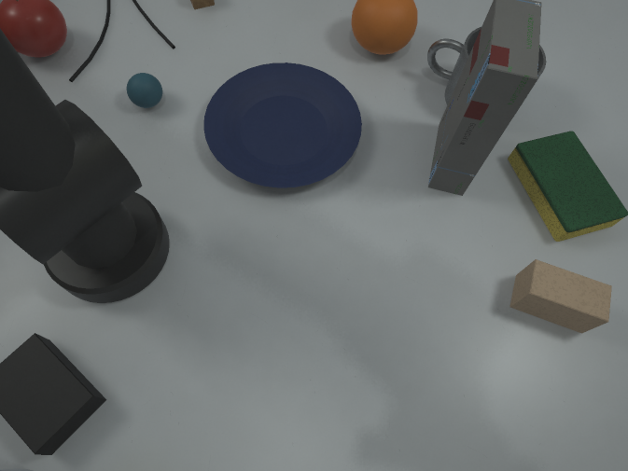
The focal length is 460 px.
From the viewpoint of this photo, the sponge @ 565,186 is 19.4 in away.
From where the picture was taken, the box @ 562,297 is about 16.6 in away.
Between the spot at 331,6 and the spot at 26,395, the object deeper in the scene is the spot at 331,6.
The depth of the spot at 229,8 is 24.9 in.
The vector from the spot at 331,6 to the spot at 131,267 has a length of 17.9 in.
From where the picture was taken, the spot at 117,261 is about 16.9 in away.
